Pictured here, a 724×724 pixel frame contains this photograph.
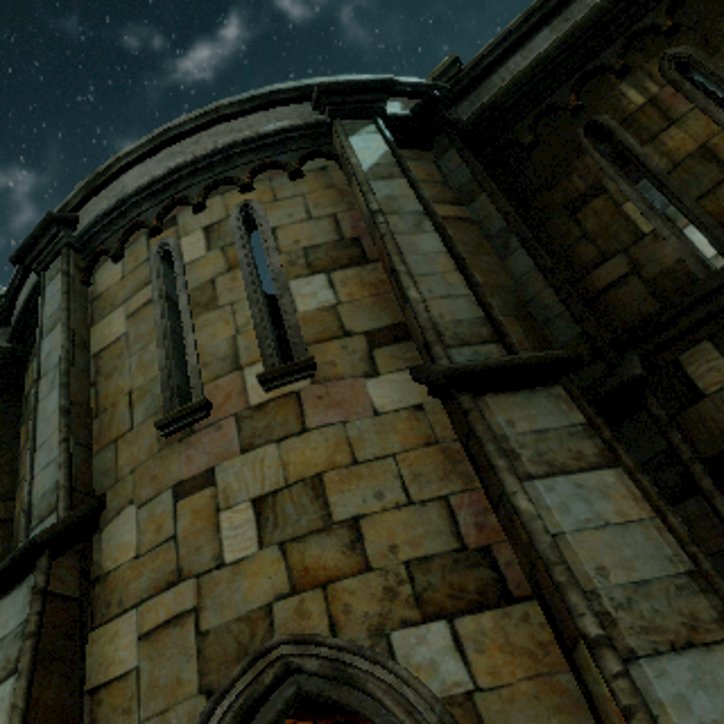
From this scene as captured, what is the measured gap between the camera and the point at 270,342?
21.5ft

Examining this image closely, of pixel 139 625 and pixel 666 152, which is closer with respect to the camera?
pixel 139 625

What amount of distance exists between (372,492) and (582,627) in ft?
5.91

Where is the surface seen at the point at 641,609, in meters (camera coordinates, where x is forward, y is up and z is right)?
(4.14, -1.31, 1.45)

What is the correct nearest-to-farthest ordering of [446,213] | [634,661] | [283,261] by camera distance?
1. [634,661]
2. [283,261]
3. [446,213]

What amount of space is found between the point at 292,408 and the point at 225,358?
949mm

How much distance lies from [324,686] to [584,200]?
533 centimetres

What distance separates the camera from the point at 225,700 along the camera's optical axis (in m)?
4.62

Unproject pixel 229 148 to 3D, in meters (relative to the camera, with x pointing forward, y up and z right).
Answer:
(8.17, 2.50, -1.57)

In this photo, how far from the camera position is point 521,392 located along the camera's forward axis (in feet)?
17.7

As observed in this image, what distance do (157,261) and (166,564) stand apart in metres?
3.55

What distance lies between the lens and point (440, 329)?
6.10 meters

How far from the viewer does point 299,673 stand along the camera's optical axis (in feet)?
15.2

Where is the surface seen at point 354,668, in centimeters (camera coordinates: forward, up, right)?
(456, -186, -8)

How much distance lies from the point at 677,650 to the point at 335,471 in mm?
2463

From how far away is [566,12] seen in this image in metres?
8.64

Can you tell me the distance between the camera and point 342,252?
721 centimetres

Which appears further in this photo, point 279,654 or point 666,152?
point 666,152

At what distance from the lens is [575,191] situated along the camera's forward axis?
7722 millimetres

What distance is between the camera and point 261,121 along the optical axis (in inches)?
331

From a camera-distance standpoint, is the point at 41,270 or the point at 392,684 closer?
the point at 392,684

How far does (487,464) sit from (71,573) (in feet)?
11.3

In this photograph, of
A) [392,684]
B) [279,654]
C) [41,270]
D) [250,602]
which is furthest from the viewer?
[41,270]
